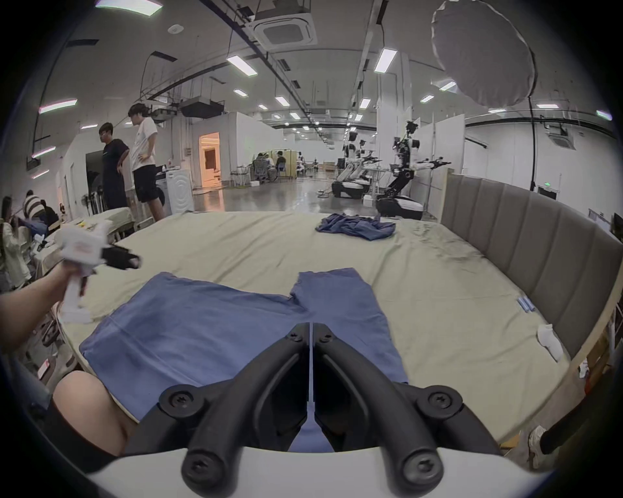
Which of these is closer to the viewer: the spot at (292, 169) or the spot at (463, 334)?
The spot at (463, 334)
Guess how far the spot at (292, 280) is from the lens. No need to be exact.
19 inches
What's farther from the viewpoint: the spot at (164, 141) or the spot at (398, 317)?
The spot at (164, 141)
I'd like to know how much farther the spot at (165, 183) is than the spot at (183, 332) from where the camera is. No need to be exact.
71 inches
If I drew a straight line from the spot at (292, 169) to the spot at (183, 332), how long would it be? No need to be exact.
303 inches
